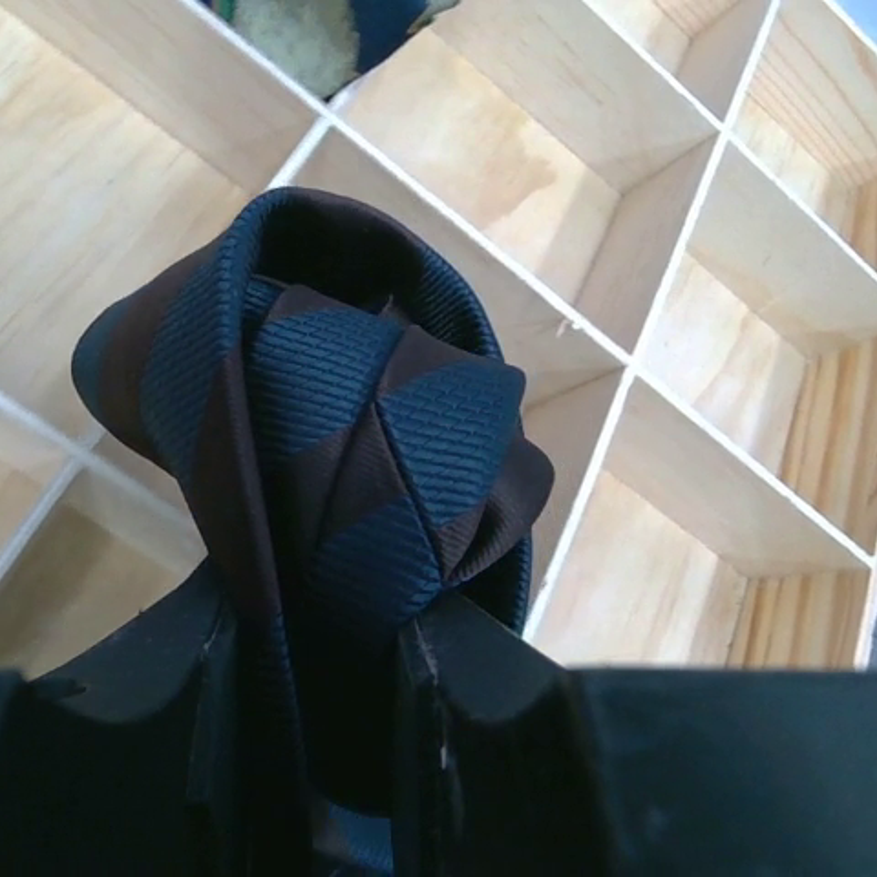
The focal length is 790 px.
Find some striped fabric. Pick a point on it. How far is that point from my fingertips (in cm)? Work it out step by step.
Where the fingertips would meet: at (317, 544), depth ≈ 14.9 cm
Striped fabric: at (296, 373), depth ≈ 9.7 cm
Forward = object depth - fingertip depth = 9.7 - 14.9 = -5.2 cm
Right of the fingertips ≈ -0.2 cm
Down from the fingertips ≈ -2.7 cm
Distance = sqrt(forward^2 + right^2 + down^2) = sqrt((-5.2)^2 + (-0.2)^2 + (-2.7)^2) = 5.9 cm
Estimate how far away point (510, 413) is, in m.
0.10
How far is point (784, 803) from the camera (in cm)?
3.1
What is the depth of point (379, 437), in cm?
9.4
